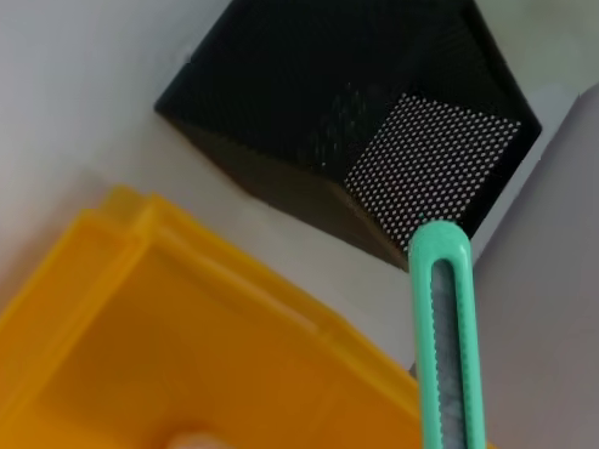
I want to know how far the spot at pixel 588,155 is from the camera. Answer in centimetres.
46.1 cm.
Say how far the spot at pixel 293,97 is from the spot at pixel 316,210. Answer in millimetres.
45 mm.
